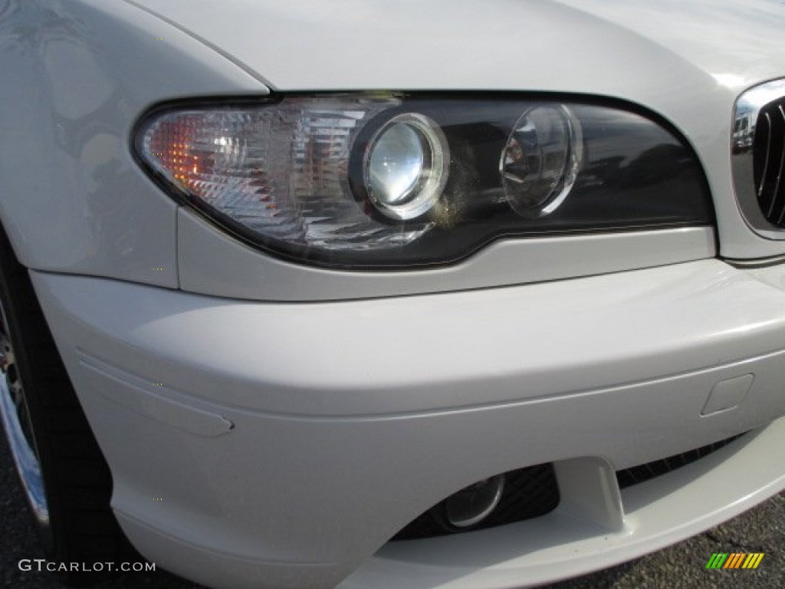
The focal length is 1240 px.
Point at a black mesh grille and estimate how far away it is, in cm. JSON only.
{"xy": [509, 510], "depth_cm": 117.2}
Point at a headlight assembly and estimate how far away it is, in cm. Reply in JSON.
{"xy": [418, 172], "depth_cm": 106.0}
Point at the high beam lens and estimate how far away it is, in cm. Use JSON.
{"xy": [541, 160], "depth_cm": 109.6}
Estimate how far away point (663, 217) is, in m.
1.14
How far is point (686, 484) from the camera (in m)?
1.24
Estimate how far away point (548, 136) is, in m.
1.09
